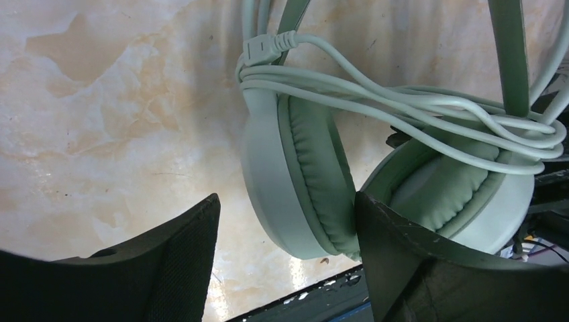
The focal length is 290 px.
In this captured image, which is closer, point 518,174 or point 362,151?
point 518,174

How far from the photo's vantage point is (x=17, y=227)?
169 millimetres

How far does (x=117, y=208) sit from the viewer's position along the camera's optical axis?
0.189m

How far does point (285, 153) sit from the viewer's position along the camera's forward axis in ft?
0.414

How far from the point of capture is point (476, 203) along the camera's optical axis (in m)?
0.127

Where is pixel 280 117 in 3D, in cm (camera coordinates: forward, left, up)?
(13.0, 0.4, 2.0)

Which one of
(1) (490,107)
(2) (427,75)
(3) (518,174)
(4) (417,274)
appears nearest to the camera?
(4) (417,274)

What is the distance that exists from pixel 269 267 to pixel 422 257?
0.214 m

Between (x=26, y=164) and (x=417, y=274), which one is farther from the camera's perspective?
(x=26, y=164)

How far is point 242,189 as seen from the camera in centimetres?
22.3

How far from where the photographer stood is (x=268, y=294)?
0.281 meters

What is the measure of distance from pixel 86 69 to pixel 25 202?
87 millimetres

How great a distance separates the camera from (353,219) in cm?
13.8

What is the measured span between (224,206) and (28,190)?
0.117 meters

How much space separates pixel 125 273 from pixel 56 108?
13.7cm

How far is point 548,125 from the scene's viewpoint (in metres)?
0.136

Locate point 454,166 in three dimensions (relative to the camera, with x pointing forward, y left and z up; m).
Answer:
(0.131, -0.075, -0.003)

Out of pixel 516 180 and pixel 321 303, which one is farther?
pixel 321 303

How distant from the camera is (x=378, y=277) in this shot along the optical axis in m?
0.105

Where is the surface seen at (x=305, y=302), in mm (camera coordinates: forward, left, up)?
(306, -17, -150)

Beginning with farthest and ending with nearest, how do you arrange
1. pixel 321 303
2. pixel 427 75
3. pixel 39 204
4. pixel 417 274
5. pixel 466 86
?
pixel 321 303, pixel 466 86, pixel 427 75, pixel 39 204, pixel 417 274

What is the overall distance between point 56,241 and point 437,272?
8.52 inches

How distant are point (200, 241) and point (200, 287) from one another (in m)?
0.020
